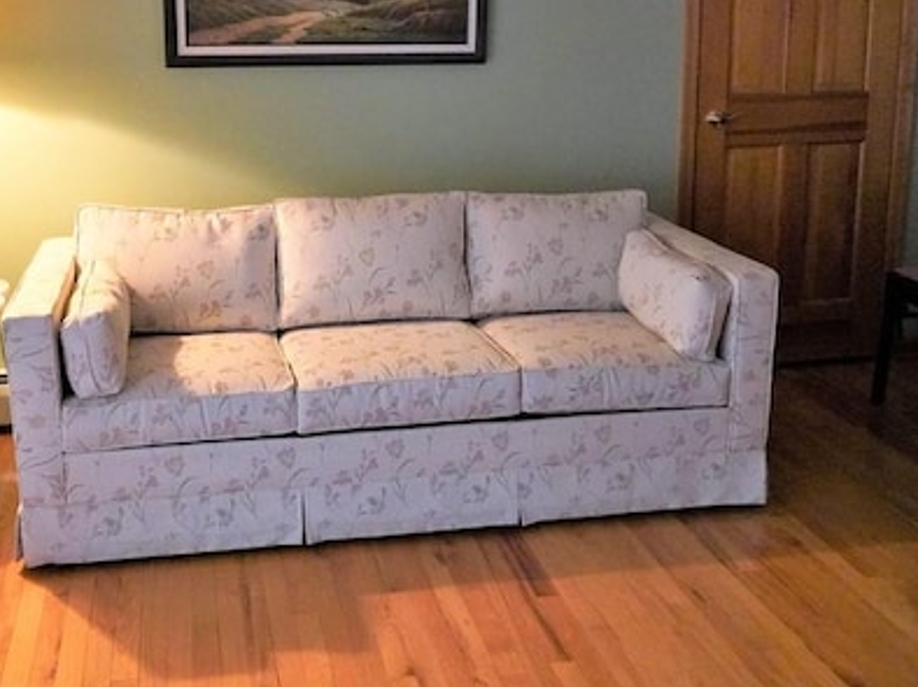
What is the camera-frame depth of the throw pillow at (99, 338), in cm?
260.5
